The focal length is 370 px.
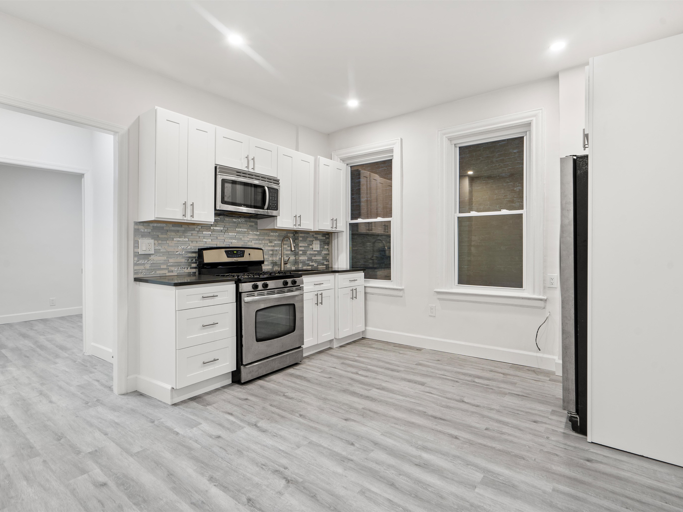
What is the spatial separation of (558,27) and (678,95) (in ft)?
3.53

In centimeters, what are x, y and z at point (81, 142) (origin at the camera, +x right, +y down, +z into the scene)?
(-309, -135, 428)

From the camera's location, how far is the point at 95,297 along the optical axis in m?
3.93

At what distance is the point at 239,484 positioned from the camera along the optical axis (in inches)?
69.2

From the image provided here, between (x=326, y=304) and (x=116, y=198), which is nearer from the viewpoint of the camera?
(x=116, y=198)

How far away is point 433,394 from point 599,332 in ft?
4.09

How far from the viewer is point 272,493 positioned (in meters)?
1.70

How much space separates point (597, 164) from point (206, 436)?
9.06 feet

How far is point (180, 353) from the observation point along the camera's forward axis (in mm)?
2652

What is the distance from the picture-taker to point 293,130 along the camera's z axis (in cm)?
457

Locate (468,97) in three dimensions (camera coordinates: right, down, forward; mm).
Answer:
(1329, -1661, 3902)

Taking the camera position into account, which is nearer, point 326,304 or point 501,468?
point 501,468

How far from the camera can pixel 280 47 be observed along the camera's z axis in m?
2.82

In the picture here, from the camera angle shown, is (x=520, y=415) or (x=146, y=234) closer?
(x=520, y=415)

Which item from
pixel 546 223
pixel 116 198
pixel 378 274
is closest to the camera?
pixel 116 198

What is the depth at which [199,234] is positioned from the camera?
350cm

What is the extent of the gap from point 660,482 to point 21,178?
311 inches

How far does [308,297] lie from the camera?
3755 mm

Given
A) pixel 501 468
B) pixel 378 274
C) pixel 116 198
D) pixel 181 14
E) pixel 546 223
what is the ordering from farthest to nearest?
1. pixel 378 274
2. pixel 546 223
3. pixel 116 198
4. pixel 181 14
5. pixel 501 468

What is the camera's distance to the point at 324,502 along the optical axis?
165 centimetres

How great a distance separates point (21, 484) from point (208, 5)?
9.30 ft

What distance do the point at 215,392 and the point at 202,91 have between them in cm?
278

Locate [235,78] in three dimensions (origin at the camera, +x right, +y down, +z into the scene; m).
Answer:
(-0.97, -1.62, 3.31)
